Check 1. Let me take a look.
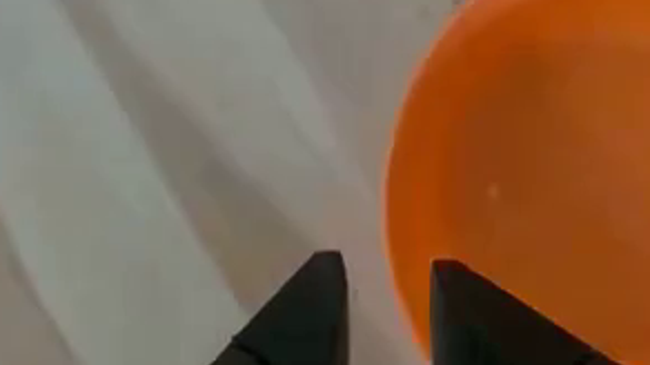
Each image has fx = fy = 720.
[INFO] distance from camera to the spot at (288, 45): 19.3 centimeters
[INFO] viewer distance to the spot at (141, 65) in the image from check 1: 19.3 centimeters
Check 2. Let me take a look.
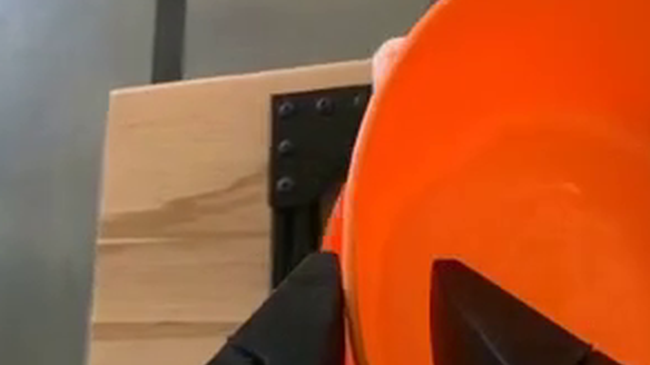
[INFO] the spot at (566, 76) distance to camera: 14.6 centimeters
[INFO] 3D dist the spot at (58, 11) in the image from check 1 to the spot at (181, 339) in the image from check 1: 9.4 centimeters
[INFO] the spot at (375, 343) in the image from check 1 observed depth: 19.5 centimeters
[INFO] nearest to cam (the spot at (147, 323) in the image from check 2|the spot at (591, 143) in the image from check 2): The spot at (591, 143) in the image from check 2
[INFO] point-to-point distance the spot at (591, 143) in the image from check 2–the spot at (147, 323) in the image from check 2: 29.7 centimeters
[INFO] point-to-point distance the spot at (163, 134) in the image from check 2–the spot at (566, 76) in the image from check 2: 30.7 centimeters
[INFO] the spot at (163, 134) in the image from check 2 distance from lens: 41.8 centimeters
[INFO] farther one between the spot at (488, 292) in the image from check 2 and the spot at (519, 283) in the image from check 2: The spot at (519, 283) in the image from check 2
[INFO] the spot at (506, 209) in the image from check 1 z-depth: 17.8 centimeters
